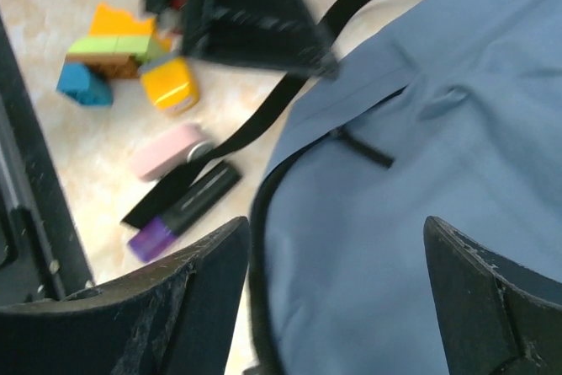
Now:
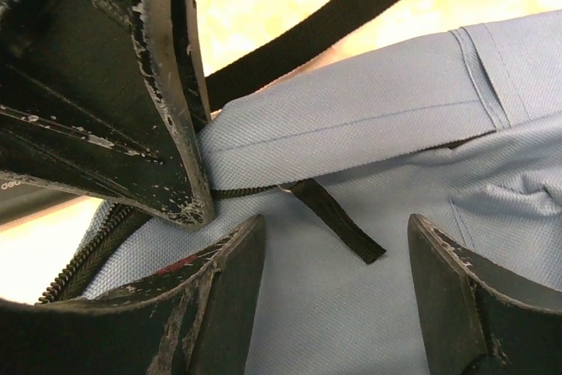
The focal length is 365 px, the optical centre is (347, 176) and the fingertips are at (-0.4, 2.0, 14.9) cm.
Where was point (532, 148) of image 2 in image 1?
[439, 73]
